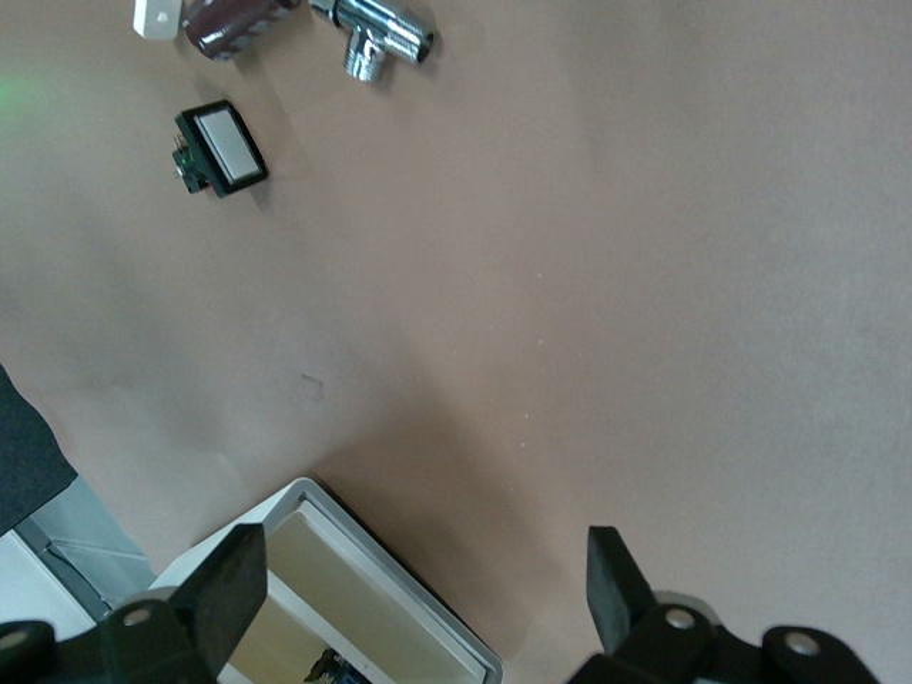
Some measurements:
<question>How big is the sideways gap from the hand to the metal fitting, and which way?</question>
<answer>left 25 millimetres</answer>
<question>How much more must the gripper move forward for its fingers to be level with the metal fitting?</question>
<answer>108 millimetres</answer>
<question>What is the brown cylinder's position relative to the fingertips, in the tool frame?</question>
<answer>left 114 millimetres, up 216 millimetres, forward 137 millimetres</answer>
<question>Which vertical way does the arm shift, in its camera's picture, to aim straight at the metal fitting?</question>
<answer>up</answer>
